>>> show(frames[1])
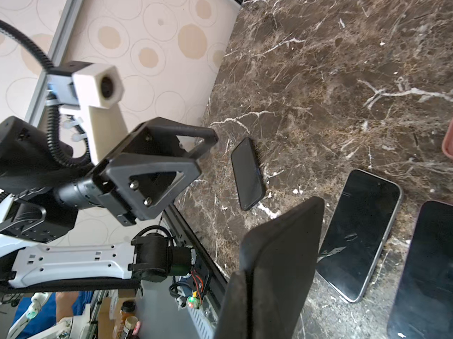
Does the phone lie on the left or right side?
Right.
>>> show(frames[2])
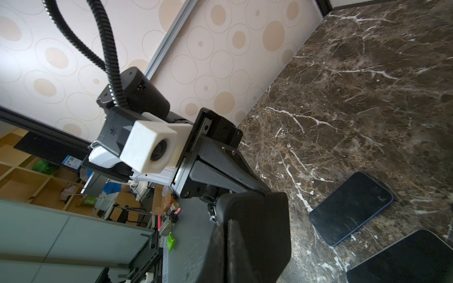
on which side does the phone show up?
Right.
